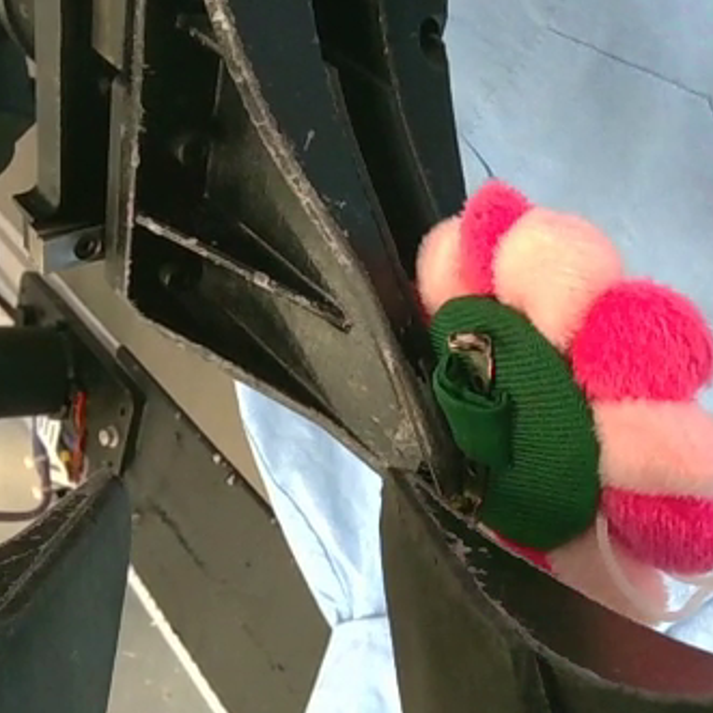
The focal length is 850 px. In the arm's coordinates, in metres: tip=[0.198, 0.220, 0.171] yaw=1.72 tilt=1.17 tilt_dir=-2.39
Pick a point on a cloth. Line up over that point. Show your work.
Cloth: at (709, 33)
Where the gripper would land: (688, 433)
Error right in the picture ≈ 0.008 m
Error up in the picture ≈ 0.112 m
Picture right, in the arm's axes = (cos(yaw), sin(yaw)) = (cos(1.72), sin(1.72)) = (-0.149, 0.989)
Picture up, in the arm's axes = (-sin(yaw), cos(yaw)) = (-0.989, -0.149)
Move = error right × picture right + error up × picture up = 0.008 × (-0.149, 0.989) + 0.112 × (-0.989, -0.149) = (-0.112, -0.009) m
New position = tip + move = (0.198, 0.220) + (-0.112, -0.009) = (0.086, 0.211) m
Distance to move = √((-0.112)² + (-0.009)²) = 0.112 m
Lined up to begin with (within 0.02 m)? 0.112 ≥ 0.02, so no
